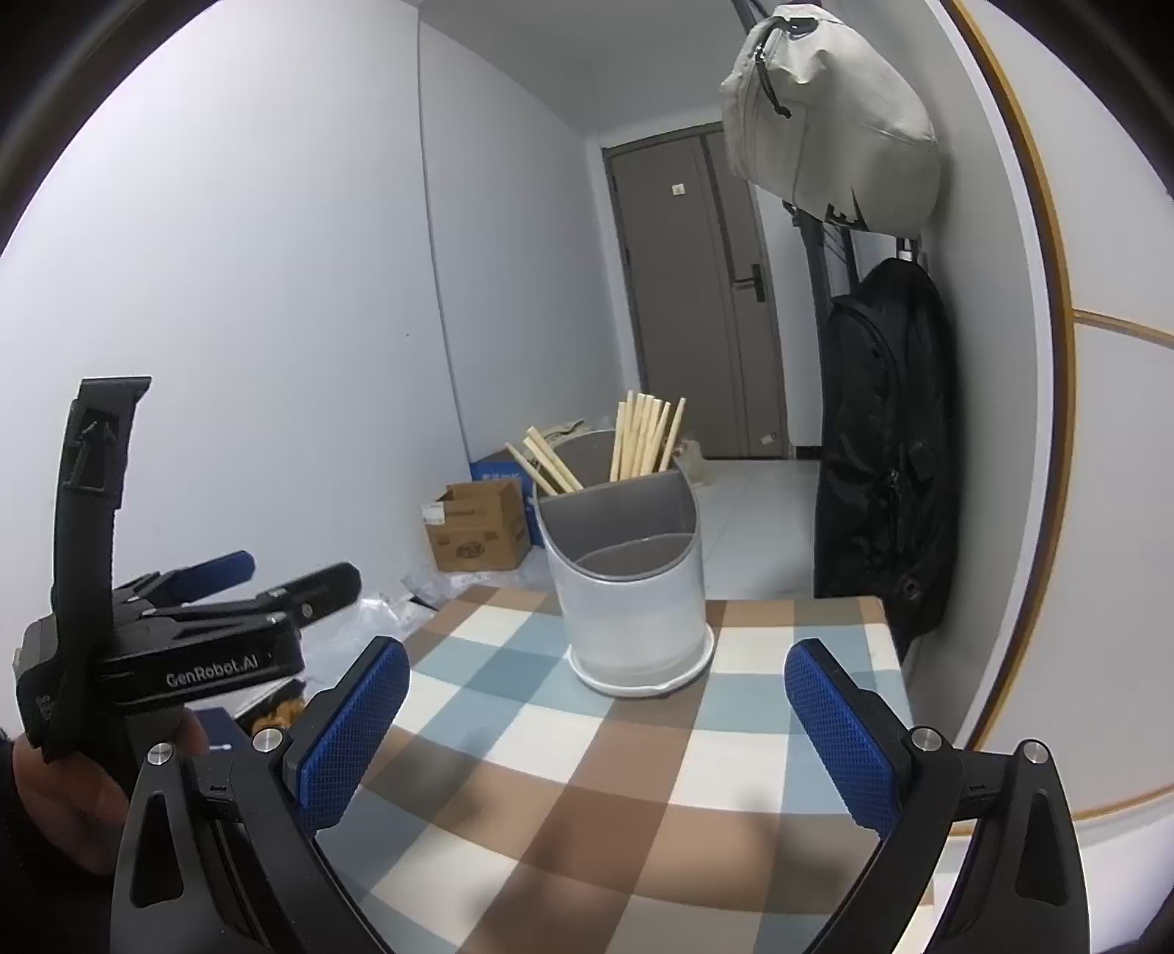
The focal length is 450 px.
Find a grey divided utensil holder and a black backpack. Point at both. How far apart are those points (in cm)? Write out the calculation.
Grey divided utensil holder: pixel (621, 525), depth ≈ 33.5 cm
Black backpack: pixel (886, 505), depth ≈ 38.7 cm
Gap in the image plane ≈ 27.0 cm
Depth gap = 38.7 − 33.5 = 5.2 cm
Straight-line distance = √(gap in the image plane² + depth gap²) = √(27.0² + 5.2²) = 27.5 cm
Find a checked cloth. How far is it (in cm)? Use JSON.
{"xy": [523, 809], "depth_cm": 22.2}
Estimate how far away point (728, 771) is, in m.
0.230
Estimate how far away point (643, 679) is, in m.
0.302
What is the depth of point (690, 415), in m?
2.621
